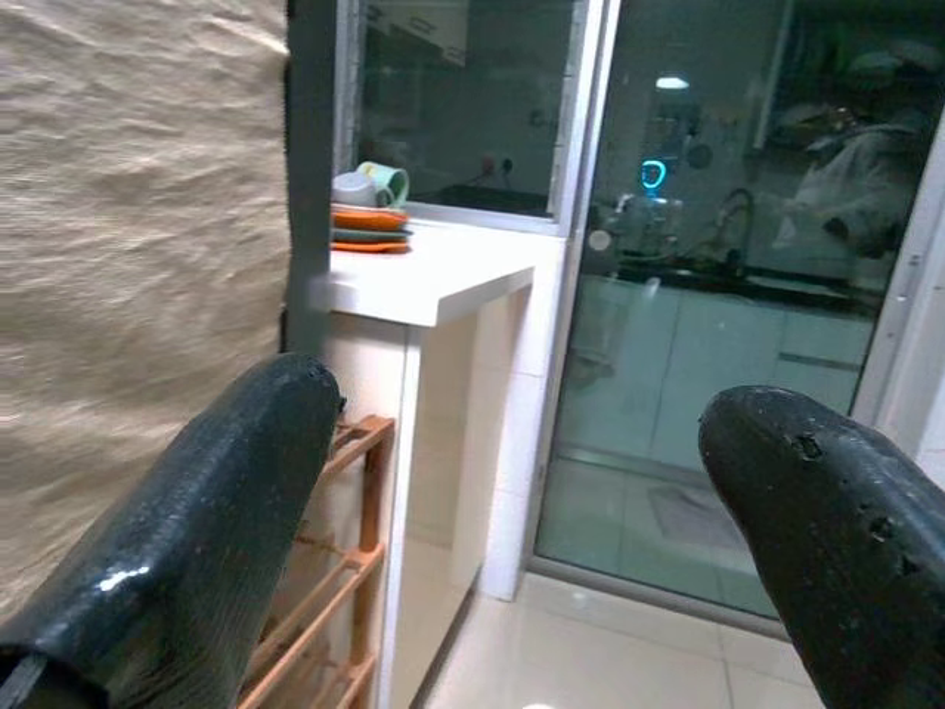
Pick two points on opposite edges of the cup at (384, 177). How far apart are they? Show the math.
Actual size: about 8.9 cm
Endpoints: (368, 161), (406, 198)
Size in pixels = sqrt((406 - 368)^2 + (198 - 161)^2) = 53 px
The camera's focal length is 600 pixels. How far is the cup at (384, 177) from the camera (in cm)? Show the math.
Distance from the camera = focal length * actual size / size in pixels = 600 * 8.9 / 53 = 100.8 cm
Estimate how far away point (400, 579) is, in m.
0.789
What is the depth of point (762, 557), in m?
0.084
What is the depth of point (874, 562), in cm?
6.3
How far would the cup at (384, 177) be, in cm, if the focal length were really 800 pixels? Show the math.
Distance from the camera = focal length * actual size / size in pixels = 800 * 8.9 / 53 = 134.3 cm
